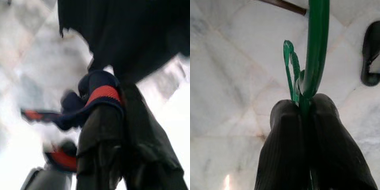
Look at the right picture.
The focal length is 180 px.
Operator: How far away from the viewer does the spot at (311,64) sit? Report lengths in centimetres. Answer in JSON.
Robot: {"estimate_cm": 6.1}
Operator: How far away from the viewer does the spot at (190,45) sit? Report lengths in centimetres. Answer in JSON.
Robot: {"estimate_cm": 71.6}
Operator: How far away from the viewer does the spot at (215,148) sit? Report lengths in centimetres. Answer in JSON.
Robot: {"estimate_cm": 83.4}
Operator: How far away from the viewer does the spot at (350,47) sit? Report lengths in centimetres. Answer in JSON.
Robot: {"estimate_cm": 56.0}
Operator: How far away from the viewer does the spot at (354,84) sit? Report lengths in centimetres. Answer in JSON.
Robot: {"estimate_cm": 59.2}
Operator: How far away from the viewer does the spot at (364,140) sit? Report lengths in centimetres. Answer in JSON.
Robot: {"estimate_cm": 64.8}
